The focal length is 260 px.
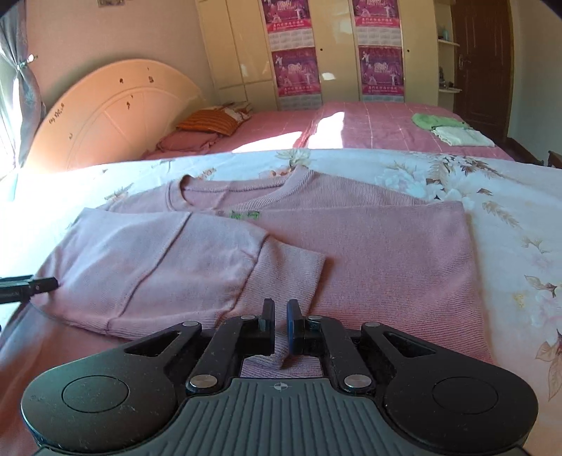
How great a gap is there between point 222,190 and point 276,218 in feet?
0.34

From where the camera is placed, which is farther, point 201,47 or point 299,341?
point 201,47

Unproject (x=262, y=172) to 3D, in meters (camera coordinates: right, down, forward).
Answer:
(-0.026, -0.093, 0.341)

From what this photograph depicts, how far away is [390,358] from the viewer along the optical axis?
2.52 inches

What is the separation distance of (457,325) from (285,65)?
2353mm

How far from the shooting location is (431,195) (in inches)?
9.88

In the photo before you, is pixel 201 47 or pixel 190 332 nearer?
pixel 190 332

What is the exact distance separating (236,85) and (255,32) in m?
0.54

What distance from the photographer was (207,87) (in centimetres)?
196.2

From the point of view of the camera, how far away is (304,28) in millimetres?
1623

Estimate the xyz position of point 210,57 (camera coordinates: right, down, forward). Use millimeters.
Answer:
(-641, -1675, 1880)

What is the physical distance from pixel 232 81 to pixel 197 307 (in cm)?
241.8

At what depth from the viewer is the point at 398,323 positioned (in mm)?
151

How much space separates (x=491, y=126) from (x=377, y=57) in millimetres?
1659

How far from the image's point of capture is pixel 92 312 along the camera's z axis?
7.72 inches

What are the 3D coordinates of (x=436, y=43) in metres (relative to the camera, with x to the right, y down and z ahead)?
(1.305, -1.677, 1.434)

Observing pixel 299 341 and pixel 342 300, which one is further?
pixel 342 300

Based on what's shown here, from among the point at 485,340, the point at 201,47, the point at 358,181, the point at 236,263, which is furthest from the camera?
the point at 201,47

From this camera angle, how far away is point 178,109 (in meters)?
1.59

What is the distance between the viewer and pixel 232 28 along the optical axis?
1.68 metres

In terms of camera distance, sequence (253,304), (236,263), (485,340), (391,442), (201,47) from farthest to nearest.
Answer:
(201,47) > (236,263) > (253,304) > (485,340) > (391,442)

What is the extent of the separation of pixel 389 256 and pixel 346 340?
0.13m

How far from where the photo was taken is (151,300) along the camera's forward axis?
7.86 inches
